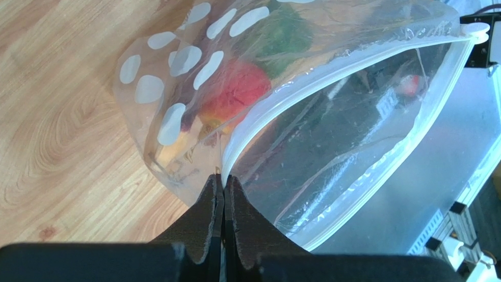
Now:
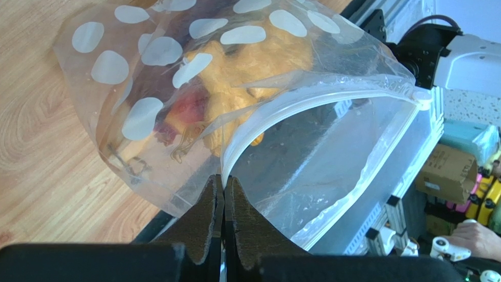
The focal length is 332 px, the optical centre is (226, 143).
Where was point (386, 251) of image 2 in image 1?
[452, 264]
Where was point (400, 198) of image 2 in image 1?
[467, 205]
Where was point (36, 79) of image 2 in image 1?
[71, 89]
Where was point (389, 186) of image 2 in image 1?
[451, 191]
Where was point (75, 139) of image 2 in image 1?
[108, 143]
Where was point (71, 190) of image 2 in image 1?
[105, 190]
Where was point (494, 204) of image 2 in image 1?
out of view
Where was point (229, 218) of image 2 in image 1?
on the gripper
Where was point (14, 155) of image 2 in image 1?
[54, 157]
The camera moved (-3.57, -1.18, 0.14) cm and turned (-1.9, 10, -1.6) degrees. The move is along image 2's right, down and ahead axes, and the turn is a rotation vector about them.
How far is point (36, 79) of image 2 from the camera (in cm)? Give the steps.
Same point in image 1: (71, 89)
Lens distortion: small
Without the rotation = (71, 89) rotated by (1.9, -10, 1.6) degrees = (-6, 66)
Parallax in x = -6 − 36 = -42 px
Pixels from centre = -6 − 226 = -232 px
Depth = (focal length × move right − pixels from centre × move ahead) ÷ parallax = (332 × (-3.57) − (-232) × 0.14) ÷ (-42) = (-1185.24 − (-32.48)) ÷ (-42) = -1152.76 ÷ (-42) = 27.4 cm
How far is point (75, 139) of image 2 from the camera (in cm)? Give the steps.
Same point in image 1: (108, 143)
Lens distortion: small
Without the rotation = (108, 143) rotated by (1.9, -10, 1.6) degrees = (38, 127)
Parallax in x = 38 − 75 = -37 px
Pixels from centre = 38 − 226 = -188 px
Depth = (focal length × move right − pixels from centre × move ahead) ÷ parallax = (332 × (-3.57) − (-188) × 0.14) ÷ (-37) = (-1185.24 − (-26.32)) ÷ (-37) = -1158.92 ÷ (-37) = 31.3 cm
